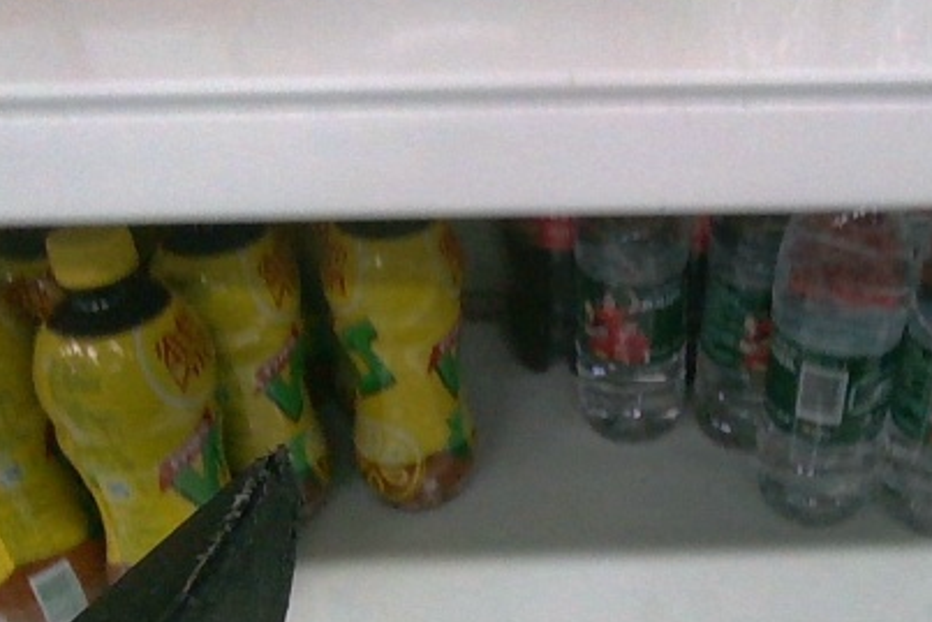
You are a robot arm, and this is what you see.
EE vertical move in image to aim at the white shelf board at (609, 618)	down
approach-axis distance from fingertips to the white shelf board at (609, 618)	0.226 m
